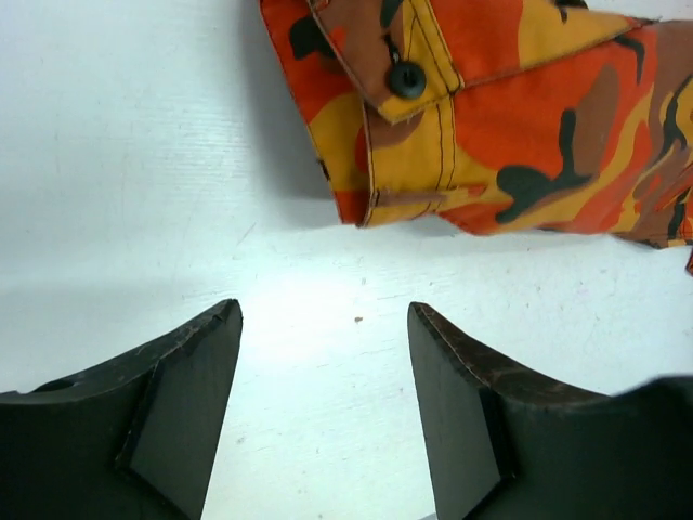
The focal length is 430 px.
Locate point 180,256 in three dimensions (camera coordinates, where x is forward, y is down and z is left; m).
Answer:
(0.260, -0.005, 0.097)

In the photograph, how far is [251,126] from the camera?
26.5 centimetres

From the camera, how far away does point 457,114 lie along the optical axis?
0.213 metres

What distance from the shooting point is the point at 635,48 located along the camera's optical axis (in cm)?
23.6

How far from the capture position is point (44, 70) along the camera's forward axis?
0.705 ft

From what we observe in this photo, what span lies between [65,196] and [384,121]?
0.175 m

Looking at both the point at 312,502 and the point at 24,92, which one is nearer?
the point at 24,92

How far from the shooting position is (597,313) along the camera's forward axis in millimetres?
461

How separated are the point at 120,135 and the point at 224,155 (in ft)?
0.189

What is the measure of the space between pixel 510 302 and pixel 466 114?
0.235 m

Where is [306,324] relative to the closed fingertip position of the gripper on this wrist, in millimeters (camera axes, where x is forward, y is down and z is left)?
(157, 27, 17)

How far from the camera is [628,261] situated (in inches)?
18.49

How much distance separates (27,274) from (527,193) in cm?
28.3

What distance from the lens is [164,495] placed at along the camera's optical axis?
88 mm

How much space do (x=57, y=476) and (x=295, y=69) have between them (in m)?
0.213

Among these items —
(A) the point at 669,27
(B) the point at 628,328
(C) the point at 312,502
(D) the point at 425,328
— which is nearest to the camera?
(D) the point at 425,328

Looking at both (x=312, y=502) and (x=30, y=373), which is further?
(x=312, y=502)

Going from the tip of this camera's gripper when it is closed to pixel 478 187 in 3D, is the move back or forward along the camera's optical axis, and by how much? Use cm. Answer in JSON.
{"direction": "forward", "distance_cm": 8.6}

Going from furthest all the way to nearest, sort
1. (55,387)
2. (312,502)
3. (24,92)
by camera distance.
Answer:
(312,502) > (24,92) > (55,387)

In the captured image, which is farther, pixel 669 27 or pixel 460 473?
pixel 669 27

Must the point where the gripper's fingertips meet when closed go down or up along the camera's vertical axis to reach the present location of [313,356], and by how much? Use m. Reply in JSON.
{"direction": "down", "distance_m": 0.052}

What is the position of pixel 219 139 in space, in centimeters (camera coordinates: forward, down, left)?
(25.7, -7.6, 7.2)

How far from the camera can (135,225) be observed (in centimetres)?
24.6

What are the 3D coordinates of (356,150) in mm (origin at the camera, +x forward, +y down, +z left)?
(223, -60, -10)

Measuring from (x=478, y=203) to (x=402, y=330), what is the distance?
133 millimetres

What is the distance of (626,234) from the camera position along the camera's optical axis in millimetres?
440

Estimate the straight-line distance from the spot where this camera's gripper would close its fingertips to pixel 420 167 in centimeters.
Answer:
10.5
